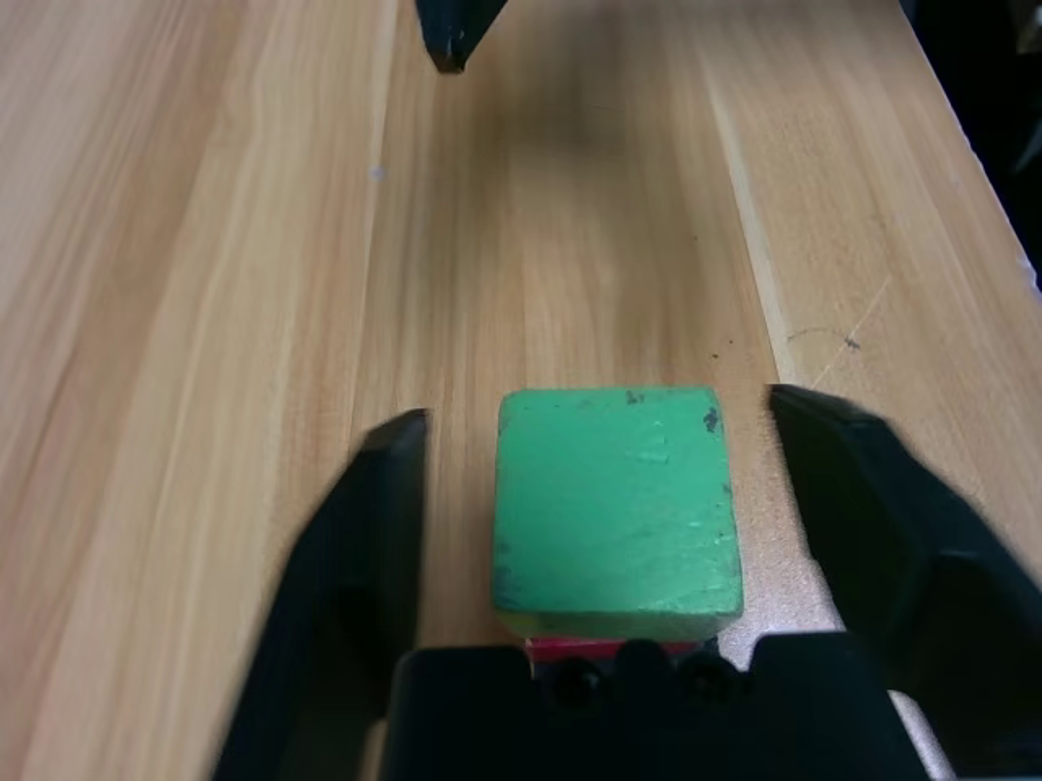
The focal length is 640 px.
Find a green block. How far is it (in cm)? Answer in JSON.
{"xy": [616, 501], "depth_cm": 11.6}
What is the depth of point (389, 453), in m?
0.100
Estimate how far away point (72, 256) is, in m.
0.234
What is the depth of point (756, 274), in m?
0.223
